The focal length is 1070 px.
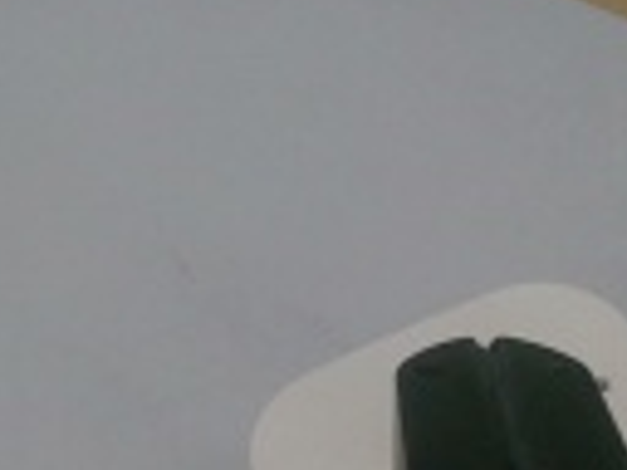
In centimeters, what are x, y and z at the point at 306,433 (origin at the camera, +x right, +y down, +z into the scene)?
(-0.1, 3.0, 16.0)

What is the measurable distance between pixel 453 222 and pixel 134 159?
7.6 cm

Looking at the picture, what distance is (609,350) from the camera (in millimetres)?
168

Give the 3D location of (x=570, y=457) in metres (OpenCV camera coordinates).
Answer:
(0.017, 0.015, 0.069)

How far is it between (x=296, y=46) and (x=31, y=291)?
3.89 inches

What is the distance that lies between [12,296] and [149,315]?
0.098ft

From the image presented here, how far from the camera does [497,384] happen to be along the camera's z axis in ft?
0.27

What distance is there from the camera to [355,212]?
23.9 cm

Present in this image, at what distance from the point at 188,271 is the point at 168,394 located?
0.105 ft

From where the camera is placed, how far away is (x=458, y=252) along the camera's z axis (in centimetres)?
23.0

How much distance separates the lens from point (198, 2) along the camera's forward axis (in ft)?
0.98

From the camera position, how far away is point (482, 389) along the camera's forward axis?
0.265 feet

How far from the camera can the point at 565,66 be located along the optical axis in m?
0.27

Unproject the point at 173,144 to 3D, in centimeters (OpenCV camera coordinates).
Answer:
(-3.3, -2.1, 25.9)

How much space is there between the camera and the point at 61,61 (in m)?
0.28

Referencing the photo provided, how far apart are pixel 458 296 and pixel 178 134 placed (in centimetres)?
8.2

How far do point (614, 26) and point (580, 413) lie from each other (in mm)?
225

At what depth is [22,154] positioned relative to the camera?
25.8 cm
